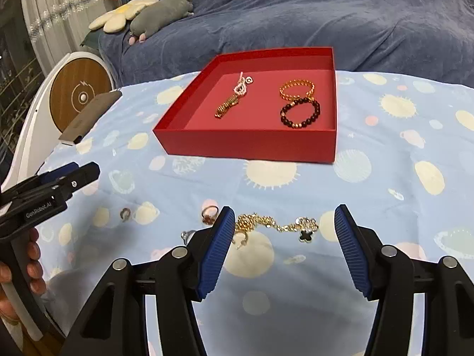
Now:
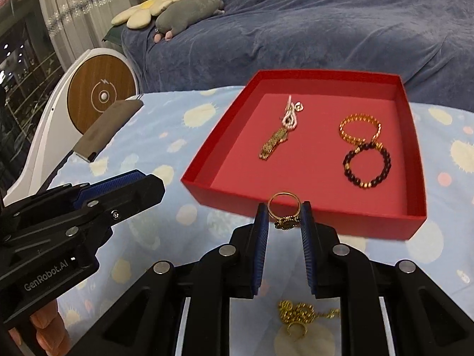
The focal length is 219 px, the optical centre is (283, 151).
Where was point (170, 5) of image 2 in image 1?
[143, 9]
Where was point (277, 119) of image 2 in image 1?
[231, 90]
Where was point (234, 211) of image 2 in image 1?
[194, 154]
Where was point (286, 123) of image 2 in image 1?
[237, 91]
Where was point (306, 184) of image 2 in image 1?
hidden
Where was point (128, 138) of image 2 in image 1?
[109, 120]
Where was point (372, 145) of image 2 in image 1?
[306, 100]
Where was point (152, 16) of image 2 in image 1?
[127, 20]
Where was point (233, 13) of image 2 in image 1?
[202, 14]
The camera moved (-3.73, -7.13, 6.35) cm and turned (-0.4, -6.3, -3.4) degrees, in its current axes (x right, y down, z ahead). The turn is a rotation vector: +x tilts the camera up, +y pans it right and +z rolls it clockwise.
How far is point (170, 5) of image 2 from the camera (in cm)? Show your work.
Match in image 1: (143, 9)
Lens distortion: too large to triangulate
Estimated depth ≈ 88.9 cm
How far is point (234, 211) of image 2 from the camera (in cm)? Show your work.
Match in image 1: (194, 154)
Lens distortion: too large to triangulate
Estimated depth ≈ 22.6 cm
